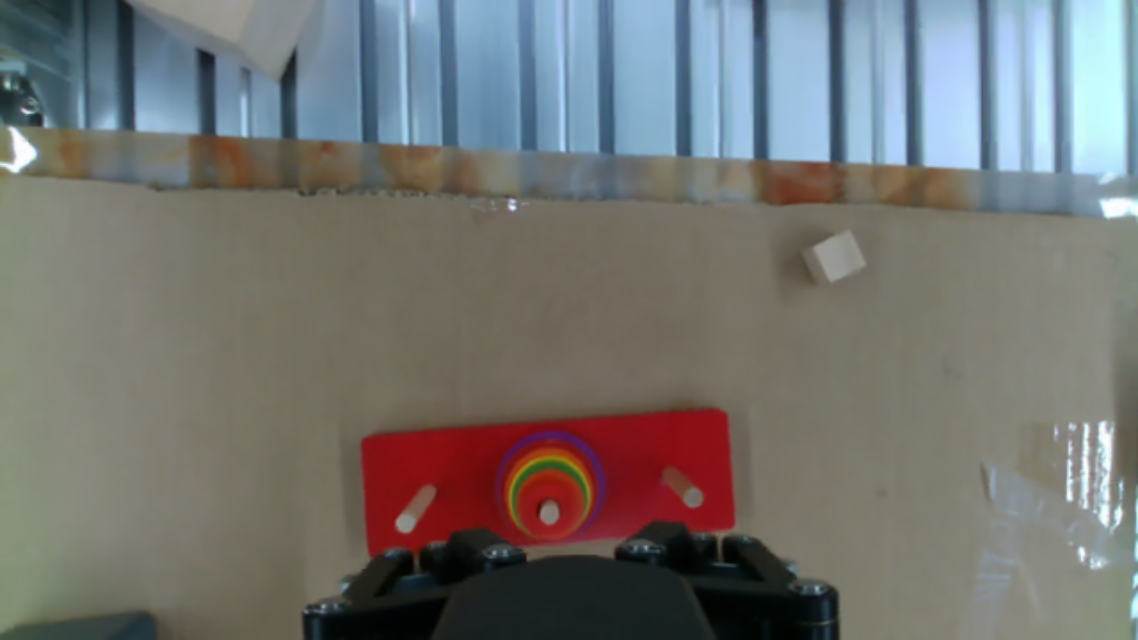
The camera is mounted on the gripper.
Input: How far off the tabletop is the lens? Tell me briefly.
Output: The lens's height over the tabletop is 40.9 centimeters.
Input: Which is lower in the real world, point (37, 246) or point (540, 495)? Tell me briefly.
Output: The one that's lower is point (37, 246).
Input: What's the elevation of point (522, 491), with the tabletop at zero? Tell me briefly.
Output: Point (522, 491) is 5.6 centimeters above the tabletop.
